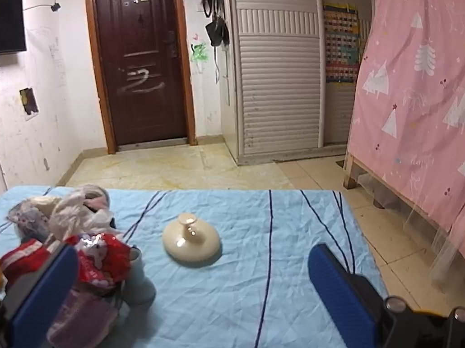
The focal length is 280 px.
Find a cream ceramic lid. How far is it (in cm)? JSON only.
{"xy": [191, 241], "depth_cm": 28.5}
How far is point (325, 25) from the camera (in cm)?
182.1
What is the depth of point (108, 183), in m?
2.143
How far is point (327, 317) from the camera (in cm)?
19.0
